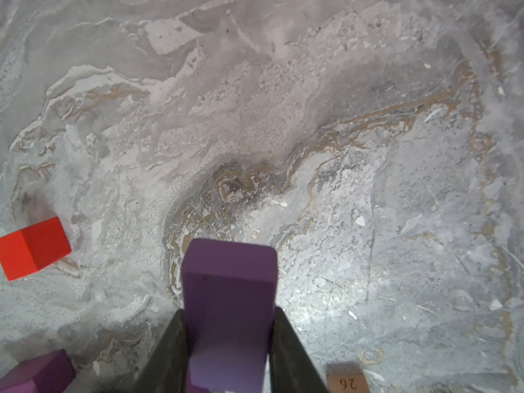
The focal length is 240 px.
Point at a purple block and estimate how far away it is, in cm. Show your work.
Position in the image: (228, 271)
Endpoints: (184, 312), (272, 321)
Apparent size = sqrt((272 - 184)^2 + (321 - 312)^2) = 88 px
True size ≈ 2.9 cm
Distance from the camera = focal length * true size / apparent size = 240 * 2.9 / 88 = 7.9 cm
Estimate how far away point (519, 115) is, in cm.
12.7
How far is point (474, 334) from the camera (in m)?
0.146
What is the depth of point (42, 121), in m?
0.186
